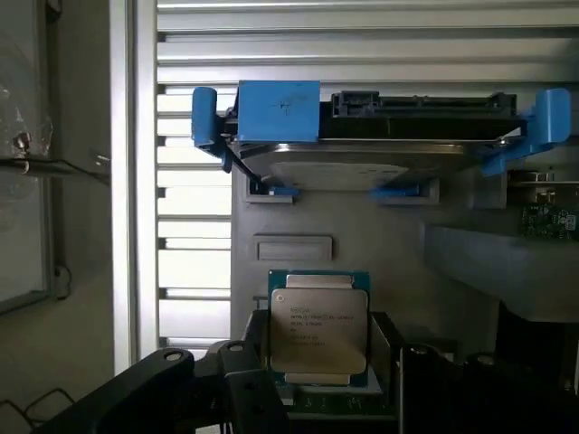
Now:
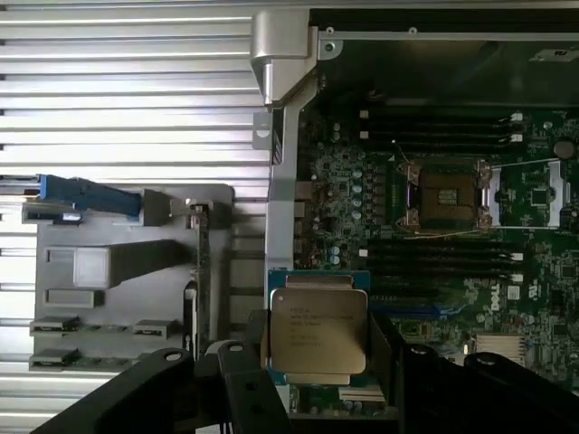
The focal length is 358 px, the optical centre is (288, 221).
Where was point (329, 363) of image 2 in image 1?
moved
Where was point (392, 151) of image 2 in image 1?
out of view
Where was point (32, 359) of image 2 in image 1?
hidden
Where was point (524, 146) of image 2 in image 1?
out of view
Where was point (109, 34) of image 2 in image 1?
out of view
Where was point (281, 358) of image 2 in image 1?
moved
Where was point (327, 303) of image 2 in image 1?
moved
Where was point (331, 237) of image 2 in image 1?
out of view
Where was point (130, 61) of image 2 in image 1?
out of view
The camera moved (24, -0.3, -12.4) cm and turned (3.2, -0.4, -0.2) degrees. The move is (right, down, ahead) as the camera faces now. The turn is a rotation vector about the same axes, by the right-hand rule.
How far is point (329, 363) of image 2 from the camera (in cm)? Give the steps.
Same point in image 1: it moved, so can't triangulate
Depth by eye ≈ 13.8 cm
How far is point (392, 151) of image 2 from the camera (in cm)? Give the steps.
Same point in image 1: out of view, so can't triangulate
Depth by eye ≈ 36.3 cm
